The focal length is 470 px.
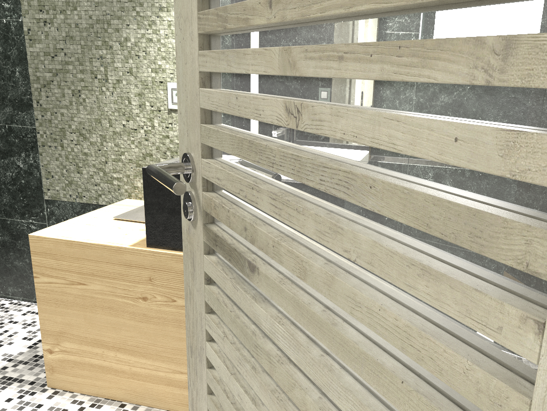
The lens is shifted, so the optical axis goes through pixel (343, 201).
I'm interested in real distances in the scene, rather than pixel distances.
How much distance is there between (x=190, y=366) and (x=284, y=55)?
2.72 feet

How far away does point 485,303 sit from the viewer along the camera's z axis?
0.38 metres

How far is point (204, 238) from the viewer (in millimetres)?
934

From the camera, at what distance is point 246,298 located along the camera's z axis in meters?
0.79

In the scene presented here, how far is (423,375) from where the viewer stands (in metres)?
0.47

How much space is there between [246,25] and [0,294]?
3076 mm

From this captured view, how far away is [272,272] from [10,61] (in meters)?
2.57

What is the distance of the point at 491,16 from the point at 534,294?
22 centimetres

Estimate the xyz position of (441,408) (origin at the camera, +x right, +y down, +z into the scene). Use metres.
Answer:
(0.09, 0.19, 0.44)

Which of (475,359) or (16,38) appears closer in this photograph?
(475,359)

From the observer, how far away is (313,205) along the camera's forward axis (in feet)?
2.00

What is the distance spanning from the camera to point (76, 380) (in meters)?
2.07

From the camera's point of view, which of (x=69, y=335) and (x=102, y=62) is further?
(x=102, y=62)

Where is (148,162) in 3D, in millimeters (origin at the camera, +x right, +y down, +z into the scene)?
(-1029, -205, 2460)

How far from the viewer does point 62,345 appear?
6.69 ft

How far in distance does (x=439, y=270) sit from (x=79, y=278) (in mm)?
1936

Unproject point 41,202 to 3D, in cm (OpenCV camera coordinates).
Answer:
(-172, 0, 266)

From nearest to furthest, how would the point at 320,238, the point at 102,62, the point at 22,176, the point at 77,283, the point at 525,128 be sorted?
the point at 525,128
the point at 320,238
the point at 77,283
the point at 102,62
the point at 22,176

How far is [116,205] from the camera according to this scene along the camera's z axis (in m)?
2.40

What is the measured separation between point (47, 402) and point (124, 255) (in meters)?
0.79

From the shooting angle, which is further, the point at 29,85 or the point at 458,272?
the point at 29,85

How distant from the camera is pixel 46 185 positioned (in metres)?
2.62

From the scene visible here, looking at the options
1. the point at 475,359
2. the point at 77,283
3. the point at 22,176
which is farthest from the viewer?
the point at 22,176
